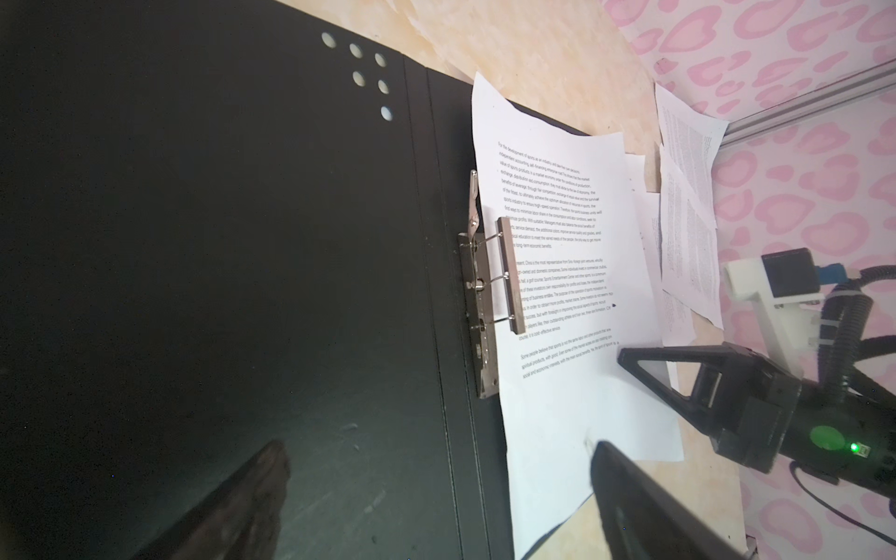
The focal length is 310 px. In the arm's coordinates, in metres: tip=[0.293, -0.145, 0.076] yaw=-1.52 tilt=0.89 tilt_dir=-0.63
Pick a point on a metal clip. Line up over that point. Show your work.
Metal clip: pixel (489, 281)
Spot straight below the gripper: (345, 420)
Offset right in the image ≈ 0.083 m
Offset up in the image ≈ 0.068 m
Image right, in the arm's axes = (cos(yaw), sin(yaw)) = (cos(-1.52), sin(-1.52)) = (0.051, -0.999)
Image up, in the arm's axes = (-sin(yaw), cos(yaw)) = (0.999, 0.051)
Move = offset right * image right + offset up * image up = 0.083 * (0.051, -0.999) + 0.068 * (0.999, 0.051) = (0.072, -0.079) m
Target = tip + move = (0.293, -0.145) + (0.072, -0.079) = (0.365, -0.224) m
Distance to move = sqrt(0.072^2 + (-0.079)^2) = 0.107 m
Already lined up (within 0.02 m)? 0.107 >= 0.02, so no
